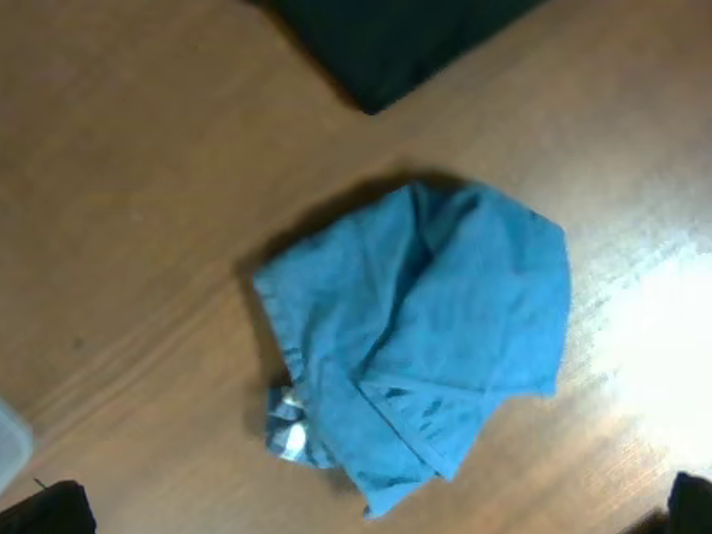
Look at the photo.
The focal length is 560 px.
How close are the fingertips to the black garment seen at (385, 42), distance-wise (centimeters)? 27.1 cm.
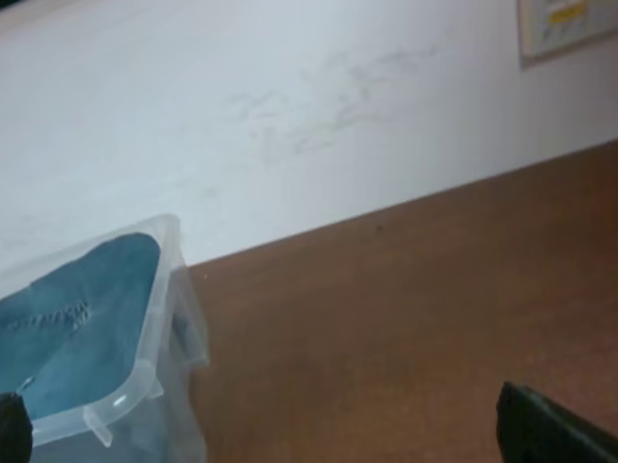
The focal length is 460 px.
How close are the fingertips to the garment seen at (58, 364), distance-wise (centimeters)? 25.7 cm.
